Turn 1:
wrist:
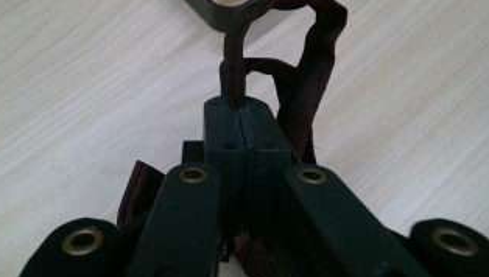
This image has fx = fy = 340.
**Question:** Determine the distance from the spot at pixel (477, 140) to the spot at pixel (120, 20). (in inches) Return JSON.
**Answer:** {"result_in": 10.3}

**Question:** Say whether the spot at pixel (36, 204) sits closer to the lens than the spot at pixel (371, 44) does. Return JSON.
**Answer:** {"result": true}

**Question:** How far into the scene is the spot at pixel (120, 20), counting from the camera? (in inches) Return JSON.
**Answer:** {"result_in": 9.6}

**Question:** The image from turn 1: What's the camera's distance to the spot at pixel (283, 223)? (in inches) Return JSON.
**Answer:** {"result_in": 3.2}

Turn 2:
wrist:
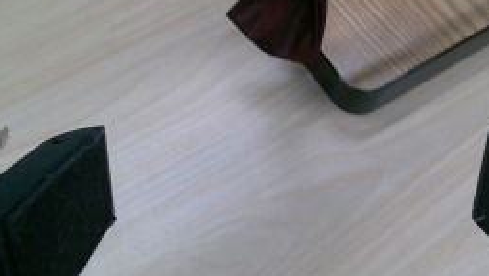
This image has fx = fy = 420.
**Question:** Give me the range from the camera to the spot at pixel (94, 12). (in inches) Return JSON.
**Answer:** {"result_in": 12.2}

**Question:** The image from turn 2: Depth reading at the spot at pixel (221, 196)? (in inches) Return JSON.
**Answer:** {"result_in": 9.7}

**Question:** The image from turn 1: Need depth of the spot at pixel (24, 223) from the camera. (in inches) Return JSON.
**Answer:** {"result_in": 7.8}

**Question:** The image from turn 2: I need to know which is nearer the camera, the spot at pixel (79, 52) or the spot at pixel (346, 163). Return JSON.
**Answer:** {"result": "spot at pixel (346, 163)"}

